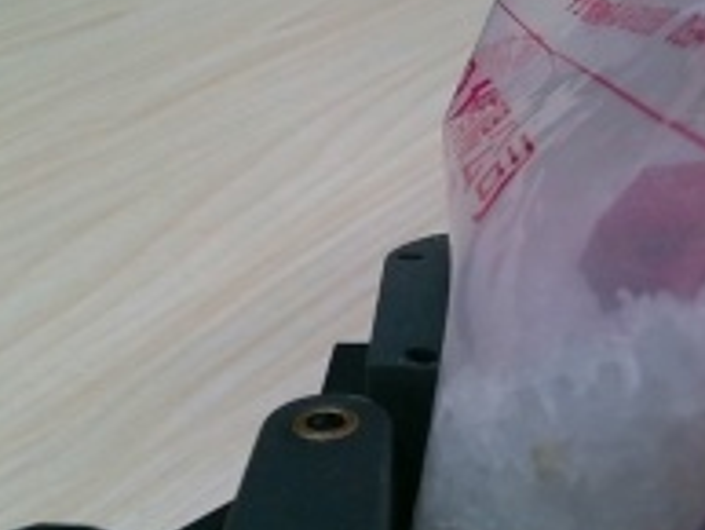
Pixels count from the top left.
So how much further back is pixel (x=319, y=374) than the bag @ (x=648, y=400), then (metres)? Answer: 0.138
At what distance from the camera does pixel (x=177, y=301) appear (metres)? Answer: 0.220
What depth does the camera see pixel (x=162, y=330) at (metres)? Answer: 0.213
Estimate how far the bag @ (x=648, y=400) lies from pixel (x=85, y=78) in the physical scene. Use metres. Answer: 0.284
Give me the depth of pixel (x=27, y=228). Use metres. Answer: 0.250
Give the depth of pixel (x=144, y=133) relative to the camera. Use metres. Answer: 0.277
